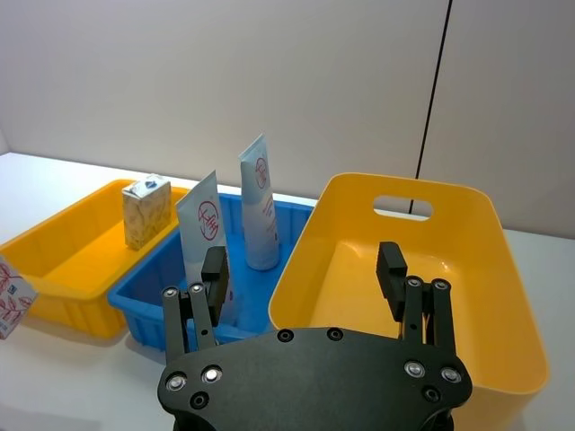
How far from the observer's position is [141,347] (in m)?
0.384

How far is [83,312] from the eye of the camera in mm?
367

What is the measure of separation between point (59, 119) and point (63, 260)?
1.337ft

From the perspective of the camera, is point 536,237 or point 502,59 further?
point 536,237

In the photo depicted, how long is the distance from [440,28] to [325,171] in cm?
27.9

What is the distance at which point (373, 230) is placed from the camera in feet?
1.672

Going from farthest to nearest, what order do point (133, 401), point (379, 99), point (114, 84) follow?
1. point (114, 84)
2. point (379, 99)
3. point (133, 401)

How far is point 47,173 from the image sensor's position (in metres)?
0.721

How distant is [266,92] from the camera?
1.954ft

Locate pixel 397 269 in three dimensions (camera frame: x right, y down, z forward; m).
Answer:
(0.051, 0.026, 0.166)

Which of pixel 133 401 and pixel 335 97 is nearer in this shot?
pixel 133 401

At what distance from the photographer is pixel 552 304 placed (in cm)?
44.8

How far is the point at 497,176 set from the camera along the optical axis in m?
0.570

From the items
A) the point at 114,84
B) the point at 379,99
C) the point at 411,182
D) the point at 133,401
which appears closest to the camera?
the point at 133,401

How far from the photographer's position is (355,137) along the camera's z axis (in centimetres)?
59.7

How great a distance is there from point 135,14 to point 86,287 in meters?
0.453

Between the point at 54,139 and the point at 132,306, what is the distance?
2.051 ft

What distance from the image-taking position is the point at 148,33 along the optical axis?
59.9cm

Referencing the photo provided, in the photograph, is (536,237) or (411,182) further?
(536,237)

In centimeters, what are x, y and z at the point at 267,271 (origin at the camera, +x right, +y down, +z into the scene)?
(-2.9, 7.8, 47.9)

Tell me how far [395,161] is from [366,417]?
1.791ft

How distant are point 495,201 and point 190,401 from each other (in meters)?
0.622

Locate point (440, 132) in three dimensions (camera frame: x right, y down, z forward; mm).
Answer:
(241, -129, 558)
